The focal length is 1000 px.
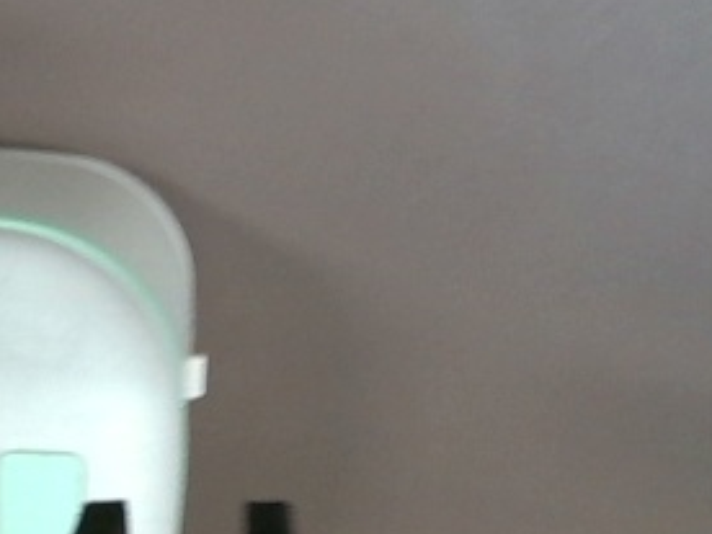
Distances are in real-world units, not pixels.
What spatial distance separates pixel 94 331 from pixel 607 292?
0.281m

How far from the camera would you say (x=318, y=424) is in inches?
19.66

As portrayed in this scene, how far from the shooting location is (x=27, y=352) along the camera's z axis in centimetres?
28.7

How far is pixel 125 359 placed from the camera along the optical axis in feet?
0.979

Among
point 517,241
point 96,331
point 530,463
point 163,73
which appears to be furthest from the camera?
point 530,463

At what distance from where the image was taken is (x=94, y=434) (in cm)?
29.6

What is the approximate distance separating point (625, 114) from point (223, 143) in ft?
0.611

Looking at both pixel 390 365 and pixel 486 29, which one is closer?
pixel 486 29

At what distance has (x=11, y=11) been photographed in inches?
16.87

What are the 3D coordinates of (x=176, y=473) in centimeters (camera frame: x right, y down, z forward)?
(-5.9, 6.7, 32.5)

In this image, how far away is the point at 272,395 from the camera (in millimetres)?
493

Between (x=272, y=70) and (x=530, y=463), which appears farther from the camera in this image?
(x=530, y=463)

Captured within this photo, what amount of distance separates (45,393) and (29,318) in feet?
0.074

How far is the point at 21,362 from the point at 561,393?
296 mm

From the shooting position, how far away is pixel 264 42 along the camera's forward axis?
1.456ft

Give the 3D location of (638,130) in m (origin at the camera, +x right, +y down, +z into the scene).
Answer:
(0.130, -0.064, 0.471)

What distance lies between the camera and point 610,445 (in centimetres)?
51.6

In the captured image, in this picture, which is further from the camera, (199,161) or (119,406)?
(199,161)

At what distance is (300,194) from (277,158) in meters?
0.020

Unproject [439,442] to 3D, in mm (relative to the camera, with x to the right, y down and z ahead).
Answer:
(40, 86, 508)

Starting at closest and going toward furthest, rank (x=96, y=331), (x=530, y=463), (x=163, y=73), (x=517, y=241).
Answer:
(x=96, y=331)
(x=163, y=73)
(x=517, y=241)
(x=530, y=463)

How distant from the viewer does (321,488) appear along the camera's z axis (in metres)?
0.510

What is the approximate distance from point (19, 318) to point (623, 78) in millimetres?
301
